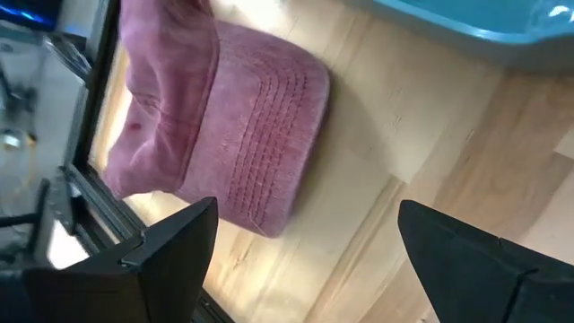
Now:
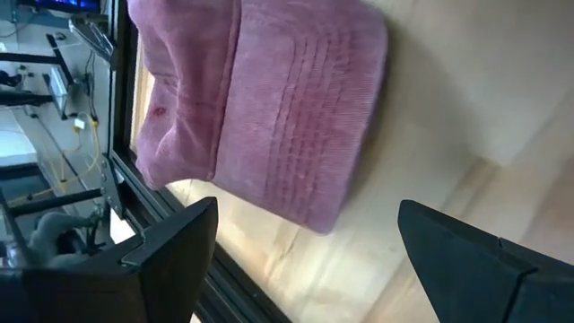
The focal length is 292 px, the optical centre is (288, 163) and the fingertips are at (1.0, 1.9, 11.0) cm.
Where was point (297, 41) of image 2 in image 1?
[263, 80]
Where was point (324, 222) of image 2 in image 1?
[276, 224]
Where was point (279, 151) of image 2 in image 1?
[243, 163]
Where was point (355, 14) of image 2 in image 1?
[308, 65]
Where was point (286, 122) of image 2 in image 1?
[251, 139]
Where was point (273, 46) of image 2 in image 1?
[245, 82]
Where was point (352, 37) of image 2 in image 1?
[305, 81]
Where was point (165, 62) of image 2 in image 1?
[150, 85]
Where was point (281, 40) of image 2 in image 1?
[250, 78]
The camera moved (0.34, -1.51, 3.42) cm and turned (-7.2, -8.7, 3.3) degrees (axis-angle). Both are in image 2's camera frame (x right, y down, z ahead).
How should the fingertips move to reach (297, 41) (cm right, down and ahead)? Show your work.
Match in image 1: (263, 80)
Lens distortion: small
With the camera's turn undone = (263, 80) rotated by (7.2, 8.7, -3.3) degrees = (301, 39)
Shift in x = 301 − 297 = 4 px, too small to triangulate
Estimated depth ≈ 13.1 cm
Right of the camera = (x − centre x) × depth ÷ focal length = (297 − 288) × 13.1 ÷ 292 = 0.4 cm
Down from the camera = (y − centre y) × depth ÷ focal length = (41 − 163) × 13.1 ÷ 292 = -5.5 cm
Offset = (right, down, depth) − fingertips = (0.4, -5.5, 13.1) − (1.0, 1.9, 11.0) = (-0.6, -7.4, 2.1) cm
Between the fingers? no
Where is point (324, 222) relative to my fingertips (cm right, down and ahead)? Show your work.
Match in image 1: (276, 224)
Lens distortion: small
With the camera's turn undone = (276, 224) rotated by (7.2, 8.7, -3.3) degrees = (323, 186)
Shift in y = 186 − 222 = -36 px
Pixels from centre = 186 − 163 = 23 px
Depth = (focal length × move down − pixels from centre × move ahead) ÷ shift = (292 × (-1.51) − 23 × 3.42) ÷ (-36) = (-440.92 − 78.66) ÷ (-36) = -519.58 ÷ (-36) = 14.4 cm
Right of the camera = (x − centre x) × depth ÷ focal length = (324 − 288) × 14.4 ÷ 292 = 1.8 cm
Down from the camera = (y − centre y) × depth ÷ focal length = (222 − 163) × 14.4 ÷ 292 = 2.9 cm
Offset = (right, down, depth) − fingertips = (1.8, 2.9, 14.4) − (1.0, 1.9, 11.0) = (0.8, 1.0, 3.4) cm
Between the fingers? no
